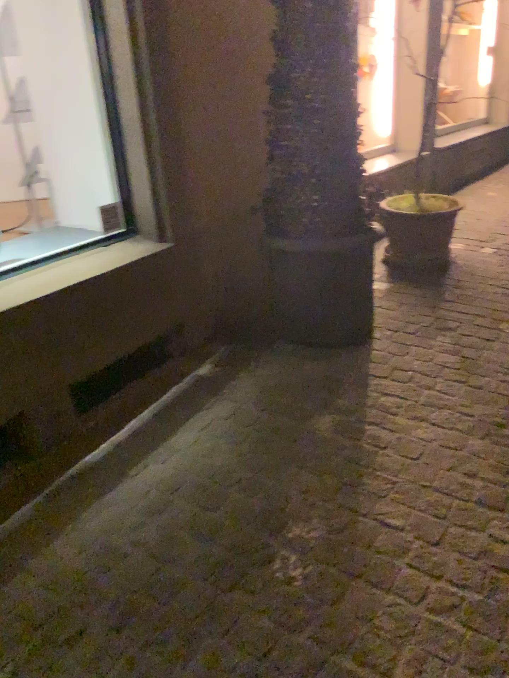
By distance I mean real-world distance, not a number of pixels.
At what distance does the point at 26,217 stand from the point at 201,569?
8.61 feet

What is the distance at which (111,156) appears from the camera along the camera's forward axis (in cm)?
235

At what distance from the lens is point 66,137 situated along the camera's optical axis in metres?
2.59

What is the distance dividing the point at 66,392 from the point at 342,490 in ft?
3.54

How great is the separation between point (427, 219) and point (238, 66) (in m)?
1.51

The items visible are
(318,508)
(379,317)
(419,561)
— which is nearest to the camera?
(419,561)

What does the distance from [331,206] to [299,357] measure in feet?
2.26

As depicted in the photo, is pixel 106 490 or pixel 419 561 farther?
pixel 106 490

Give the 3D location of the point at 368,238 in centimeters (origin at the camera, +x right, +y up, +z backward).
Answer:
(53, 43, -259)

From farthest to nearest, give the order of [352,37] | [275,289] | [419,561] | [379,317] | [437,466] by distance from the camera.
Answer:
[379,317], [275,289], [352,37], [437,466], [419,561]

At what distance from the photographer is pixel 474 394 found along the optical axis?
2.24 meters

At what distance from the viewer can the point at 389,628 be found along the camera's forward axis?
139 cm

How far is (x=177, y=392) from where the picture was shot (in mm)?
2398

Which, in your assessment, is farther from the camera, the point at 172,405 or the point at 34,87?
the point at 34,87

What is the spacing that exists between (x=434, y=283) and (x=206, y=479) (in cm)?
194

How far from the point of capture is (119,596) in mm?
1516

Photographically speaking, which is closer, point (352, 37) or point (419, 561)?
point (419, 561)

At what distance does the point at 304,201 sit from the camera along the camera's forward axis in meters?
2.47

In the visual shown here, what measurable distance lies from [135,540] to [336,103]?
181 centimetres

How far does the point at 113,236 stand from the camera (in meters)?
2.47

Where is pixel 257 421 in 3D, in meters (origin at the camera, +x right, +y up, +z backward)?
(0.01, -0.35, -2.18)

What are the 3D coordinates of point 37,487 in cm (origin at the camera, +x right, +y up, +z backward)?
(-74, -53, -192)

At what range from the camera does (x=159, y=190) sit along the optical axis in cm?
239
